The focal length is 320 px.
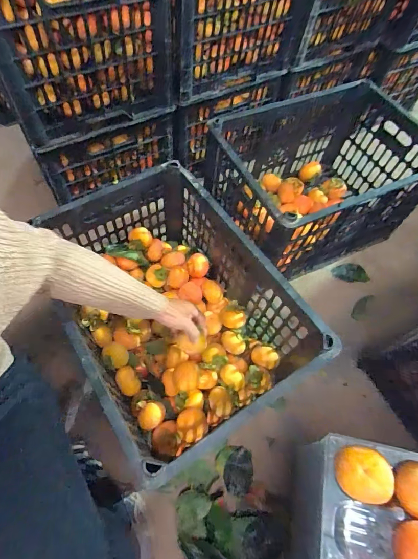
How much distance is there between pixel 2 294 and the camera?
264 millimetres

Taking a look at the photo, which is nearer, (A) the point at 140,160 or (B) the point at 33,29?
(B) the point at 33,29

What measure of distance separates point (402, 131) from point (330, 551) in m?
0.935

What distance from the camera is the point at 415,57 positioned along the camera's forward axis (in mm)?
1099

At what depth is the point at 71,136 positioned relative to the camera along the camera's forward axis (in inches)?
26.83

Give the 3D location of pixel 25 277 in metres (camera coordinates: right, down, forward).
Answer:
(-0.182, -0.002, 0.303)

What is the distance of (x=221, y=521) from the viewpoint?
605mm

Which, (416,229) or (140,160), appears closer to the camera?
(140,160)

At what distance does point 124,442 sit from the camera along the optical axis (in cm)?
41.5

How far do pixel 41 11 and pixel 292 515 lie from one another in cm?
98.3

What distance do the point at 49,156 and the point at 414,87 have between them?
1.335m

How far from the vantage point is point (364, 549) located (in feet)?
1.276

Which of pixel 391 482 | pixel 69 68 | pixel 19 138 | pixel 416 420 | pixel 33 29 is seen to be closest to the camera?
pixel 391 482

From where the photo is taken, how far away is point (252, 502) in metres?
0.634

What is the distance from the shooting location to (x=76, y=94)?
631 mm

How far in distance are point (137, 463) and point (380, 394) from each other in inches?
22.62

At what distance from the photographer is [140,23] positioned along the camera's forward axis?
23.57 inches

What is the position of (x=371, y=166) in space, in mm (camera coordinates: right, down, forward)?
(481, -337, 978)

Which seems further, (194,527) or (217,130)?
(217,130)

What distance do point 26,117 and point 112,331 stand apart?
1.547 ft

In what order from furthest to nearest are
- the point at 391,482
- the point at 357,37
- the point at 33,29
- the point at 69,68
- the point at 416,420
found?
the point at 357,37, the point at 416,420, the point at 69,68, the point at 33,29, the point at 391,482

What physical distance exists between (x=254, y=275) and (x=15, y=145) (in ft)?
3.487

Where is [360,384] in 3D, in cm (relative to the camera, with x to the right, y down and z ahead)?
(34.5, 24.2, 76.0)
